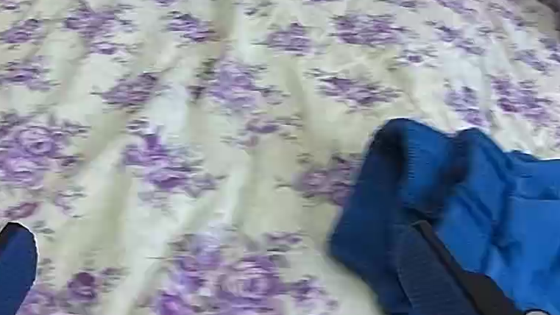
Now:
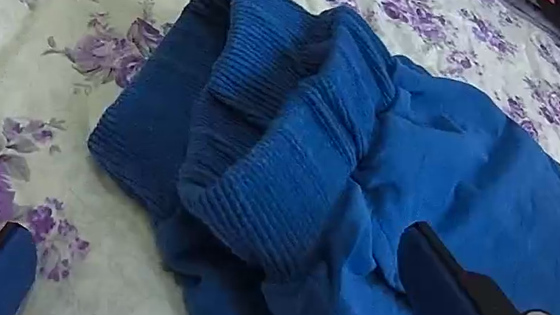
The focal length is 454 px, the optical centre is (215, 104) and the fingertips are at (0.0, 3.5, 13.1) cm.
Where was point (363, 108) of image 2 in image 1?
[493, 196]
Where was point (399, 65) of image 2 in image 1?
[514, 161]
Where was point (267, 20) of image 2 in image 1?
[428, 151]
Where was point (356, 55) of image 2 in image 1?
[485, 162]
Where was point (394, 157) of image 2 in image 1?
[516, 224]
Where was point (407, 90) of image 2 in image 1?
[521, 177]
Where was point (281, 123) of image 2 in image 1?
[444, 215]
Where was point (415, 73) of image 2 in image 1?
[526, 164]
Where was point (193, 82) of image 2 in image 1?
[386, 196]
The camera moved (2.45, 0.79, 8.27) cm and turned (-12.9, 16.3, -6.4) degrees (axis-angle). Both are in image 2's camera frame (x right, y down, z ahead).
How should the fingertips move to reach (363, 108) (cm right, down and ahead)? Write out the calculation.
In image 1: (493, 196)
Lens distortion: too large to triangulate
Depth by eye: about 13.6 cm
Right of the camera: about 4.6 cm
Down from the camera: about 0.1 cm
From the fingertips = (right, down, depth) - fingertips = (4.6, 0.1, 13.6) - (0.0, 3.5, 13.1) = (4.6, -3.4, 0.5) cm
Between the fingers? no
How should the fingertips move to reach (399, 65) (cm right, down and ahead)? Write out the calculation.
In image 1: (514, 161)
Lens distortion: too large to triangulate
Depth by eye: about 16.3 cm
Right of the camera: about 7.0 cm
Down from the camera: about -1.5 cm
From the fingertips = (right, down, depth) - fingertips = (7.0, -1.5, 16.3) - (0.0, 3.5, 13.1) = (7.0, -5.0, 3.2) cm
Between the fingers? no
